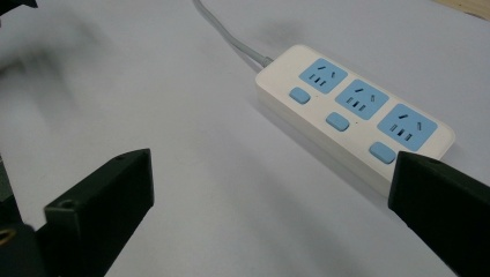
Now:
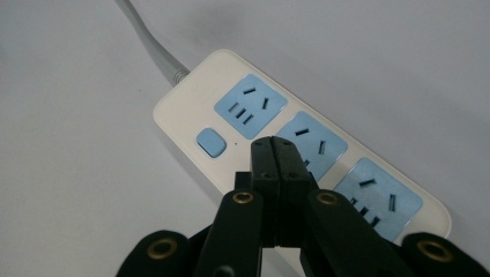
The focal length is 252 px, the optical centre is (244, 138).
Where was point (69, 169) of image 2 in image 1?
[180, 121]
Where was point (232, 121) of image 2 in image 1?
[312, 84]
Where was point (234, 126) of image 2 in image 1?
[313, 86]
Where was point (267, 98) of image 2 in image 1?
[334, 72]
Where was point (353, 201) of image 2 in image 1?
[395, 126]
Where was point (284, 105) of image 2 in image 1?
[346, 76]
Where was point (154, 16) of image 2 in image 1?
[234, 27]
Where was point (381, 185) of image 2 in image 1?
[412, 117]
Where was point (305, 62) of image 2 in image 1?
[350, 59]
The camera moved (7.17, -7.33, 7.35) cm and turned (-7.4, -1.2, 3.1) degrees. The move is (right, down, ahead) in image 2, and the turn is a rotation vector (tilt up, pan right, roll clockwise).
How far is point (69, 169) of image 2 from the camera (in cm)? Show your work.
Match in image 1: (180, 121)
Lens distortion: small
Corrected for the turn = (180, 121) rotated by (7.4, 1.2, -3.1) degrees = (183, 91)
Disparity in x = 183 - 69 = 114 px
Pixels from centre = 183 - 244 = -61 px
Depth = (focal length * move right - pixels from centre * move ahead) / disparity = (252 * 7.17 - (-61) * 7.35) / 114 = (1806.84 - (-448.35)) / 114 = 2255.19 / 114 = 19.8 cm
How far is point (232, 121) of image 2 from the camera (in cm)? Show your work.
Match in image 1: (312, 84)
Lens distortion: small
Corrected for the turn = (312, 84) rotated by (7.4, 1.2, -3.1) degrees = (316, 44)
Disparity in x = 316 - 232 = 84 px
Pixels from centre = 316 - 244 = 72 px
Depth = (focal length * move right - pixels from centre * move ahead) / disparity = (252 * 7.17 - 72 * 7.35) / 84 = (1806.84 - 529.2) / 84 = 1277.64 / 84 = 15.2 cm
